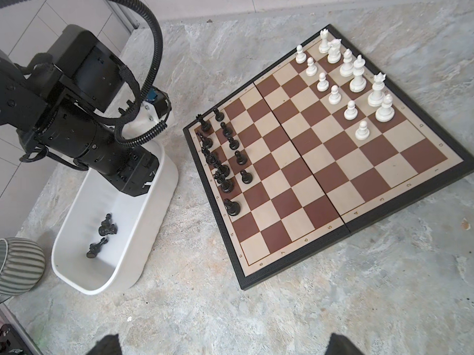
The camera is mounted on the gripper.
Input: Estimate the distance from the fingertips to the black pawn at (231, 204). (Unit: m) Tell me briefly.
Output: 0.267 meters.
Input: Along the gripper's forward direction, how far do the fingertips have left to the board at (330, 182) in m? Tell me briefly.
Output: Around 0.238 meters to go.
Input: How far should you strafe to line up with the board in m? Tell me briefly.
Output: That's 0.142 meters to the right.
